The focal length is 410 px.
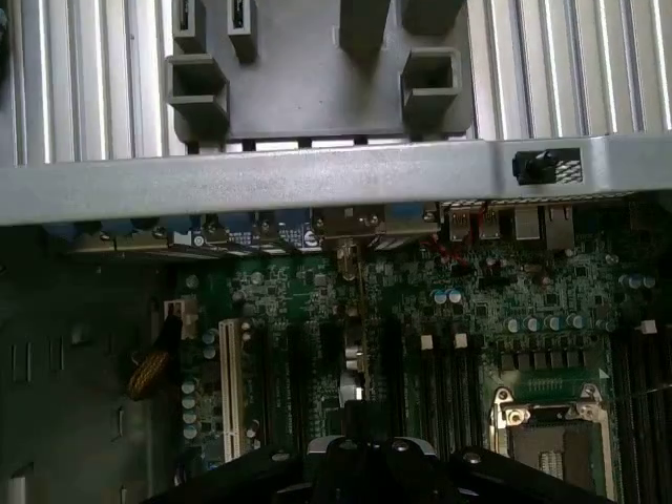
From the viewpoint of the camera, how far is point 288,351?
262mm

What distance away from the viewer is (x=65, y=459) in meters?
0.162

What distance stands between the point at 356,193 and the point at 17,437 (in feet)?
0.462

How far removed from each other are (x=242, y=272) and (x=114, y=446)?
0.117 metres

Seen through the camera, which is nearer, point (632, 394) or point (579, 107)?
point (632, 394)

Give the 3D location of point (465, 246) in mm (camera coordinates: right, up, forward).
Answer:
(83, 7, 263)

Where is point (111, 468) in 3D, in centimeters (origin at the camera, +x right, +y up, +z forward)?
(-10.5, -10.0, 19.3)

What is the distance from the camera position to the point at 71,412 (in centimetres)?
16.7

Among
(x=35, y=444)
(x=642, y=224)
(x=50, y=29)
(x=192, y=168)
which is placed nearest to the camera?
(x=192, y=168)

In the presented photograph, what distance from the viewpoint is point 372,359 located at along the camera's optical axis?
262mm

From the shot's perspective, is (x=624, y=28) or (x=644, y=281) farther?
(x=624, y=28)

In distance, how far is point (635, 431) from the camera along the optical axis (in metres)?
0.259

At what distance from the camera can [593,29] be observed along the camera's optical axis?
0.301 m

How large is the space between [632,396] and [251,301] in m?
0.250

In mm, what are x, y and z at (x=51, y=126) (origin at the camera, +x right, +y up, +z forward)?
(-200, 92, 289)

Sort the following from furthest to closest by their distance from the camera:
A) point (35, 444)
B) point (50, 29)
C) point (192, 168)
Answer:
point (50, 29) > point (35, 444) > point (192, 168)

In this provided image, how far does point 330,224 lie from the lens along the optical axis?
6.12 inches

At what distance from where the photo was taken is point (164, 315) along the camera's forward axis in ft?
0.846

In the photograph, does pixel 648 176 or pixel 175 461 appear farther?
pixel 175 461

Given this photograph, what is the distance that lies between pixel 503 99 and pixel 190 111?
0.712 feet

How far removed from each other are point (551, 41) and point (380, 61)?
12.9cm

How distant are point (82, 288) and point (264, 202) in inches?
4.51

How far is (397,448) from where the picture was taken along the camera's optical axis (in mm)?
108
